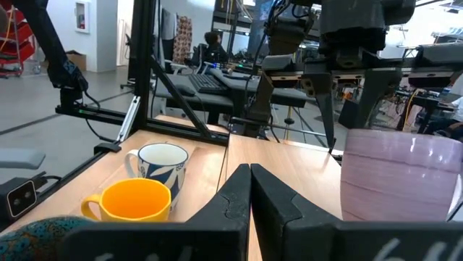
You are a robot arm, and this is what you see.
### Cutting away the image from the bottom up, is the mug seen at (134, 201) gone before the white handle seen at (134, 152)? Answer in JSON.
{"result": "yes"}

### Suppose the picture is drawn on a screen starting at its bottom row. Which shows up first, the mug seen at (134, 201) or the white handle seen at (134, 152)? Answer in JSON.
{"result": "the mug"}

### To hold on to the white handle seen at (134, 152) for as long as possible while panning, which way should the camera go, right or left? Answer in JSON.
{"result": "left"}

